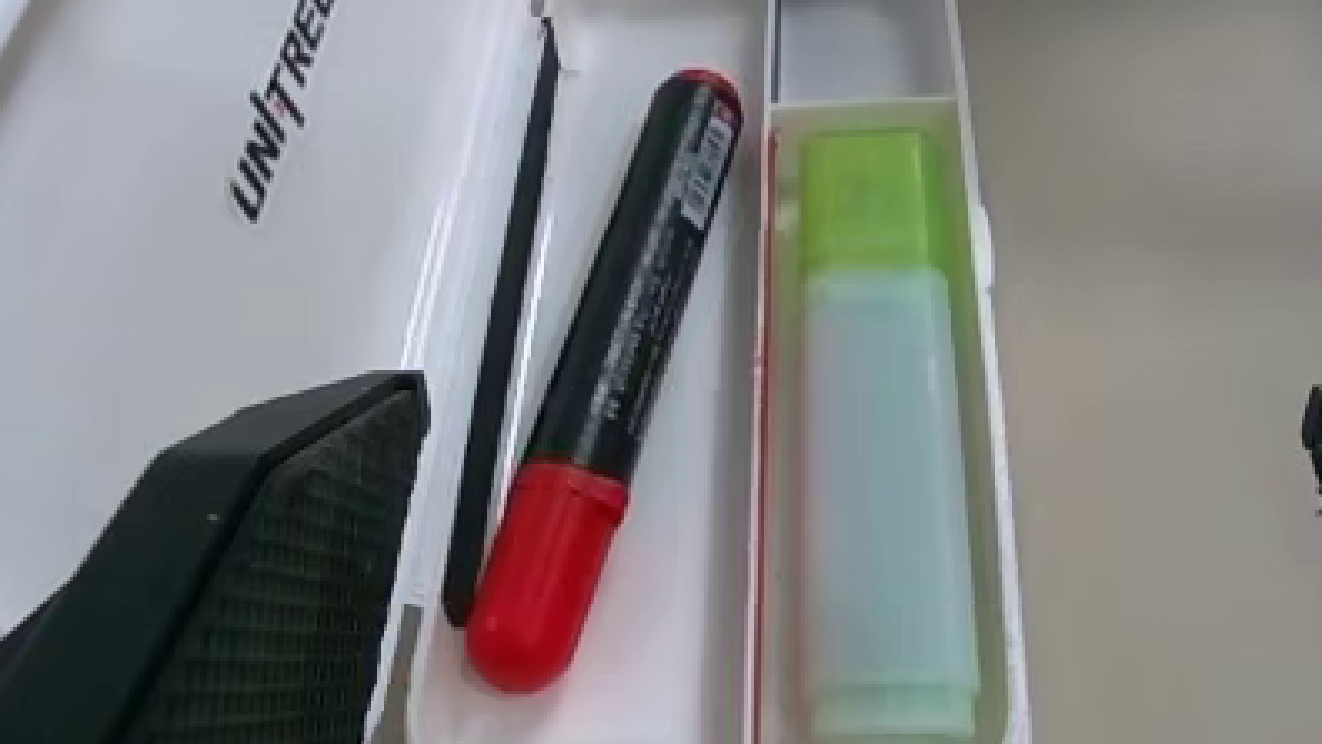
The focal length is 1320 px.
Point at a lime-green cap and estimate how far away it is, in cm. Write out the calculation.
Position in the image: (869, 185)
Opposite edges: (801, 201), (941, 197)
Size in the image = sqrt((941 - 801)^2 + (201 - 197)^2) = 140 px
Real size: about 2.5 cm
Depth = focal length * real size / size in the image = 1320 * 2.5 / 140 = 23.6 cm
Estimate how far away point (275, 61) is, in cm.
19.4
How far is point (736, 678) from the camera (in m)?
0.19
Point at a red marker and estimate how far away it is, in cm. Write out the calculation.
Position in the image: (565, 505)
Opposite edges: (560, 363), (654, 396)
Size in the image = sqrt((654 - 560)^2 + (396 - 363)^2) = 100 px
Real size: about 1.6 cm
Depth = focal length * real size / size in the image = 1320 * 1.6 / 100 = 21.1 cm
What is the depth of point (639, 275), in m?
0.23
